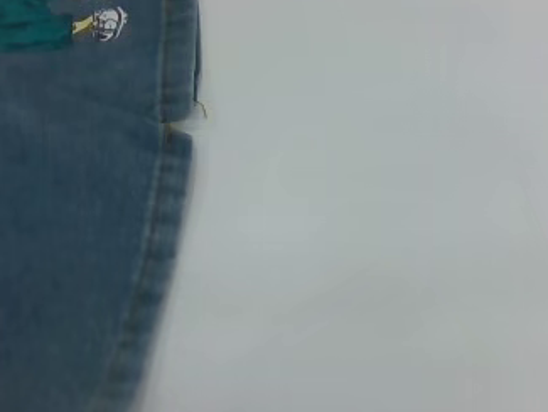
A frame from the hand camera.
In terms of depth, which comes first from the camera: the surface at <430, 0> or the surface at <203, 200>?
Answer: The surface at <203, 200>.
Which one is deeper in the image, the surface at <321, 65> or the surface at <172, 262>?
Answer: The surface at <321, 65>.
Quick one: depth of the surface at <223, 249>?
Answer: Around 48.3 cm.
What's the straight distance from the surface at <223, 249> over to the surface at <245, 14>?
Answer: Around 15.5 cm.
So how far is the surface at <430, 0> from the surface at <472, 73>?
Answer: Around 5.7 cm.
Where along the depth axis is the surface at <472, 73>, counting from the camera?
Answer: Around 54.4 cm.
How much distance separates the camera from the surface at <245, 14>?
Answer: Around 57.2 cm.
